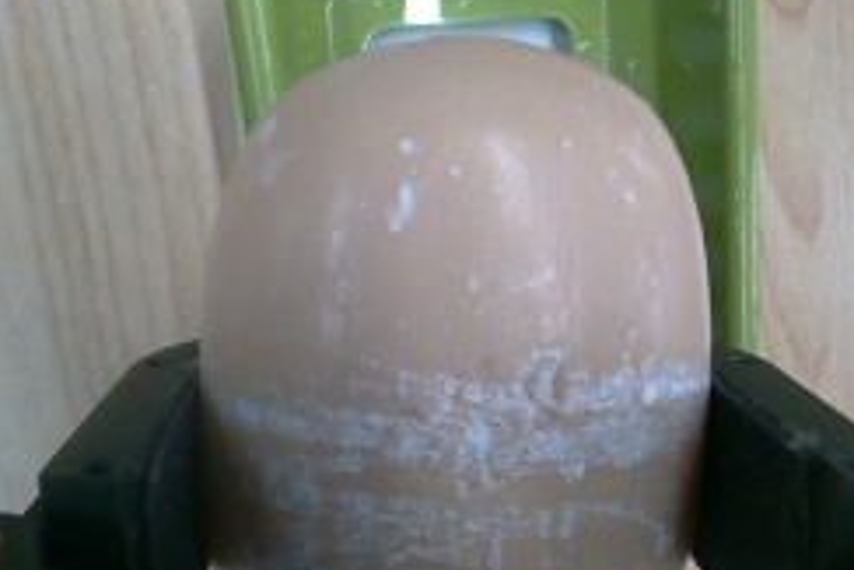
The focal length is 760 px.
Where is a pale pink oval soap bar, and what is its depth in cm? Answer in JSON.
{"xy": [456, 347], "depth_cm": 6.3}
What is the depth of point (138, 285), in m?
0.161
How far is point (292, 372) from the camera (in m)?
0.066
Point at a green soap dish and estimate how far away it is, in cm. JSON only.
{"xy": [645, 12], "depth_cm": 14.7}
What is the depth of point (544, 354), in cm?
6.4
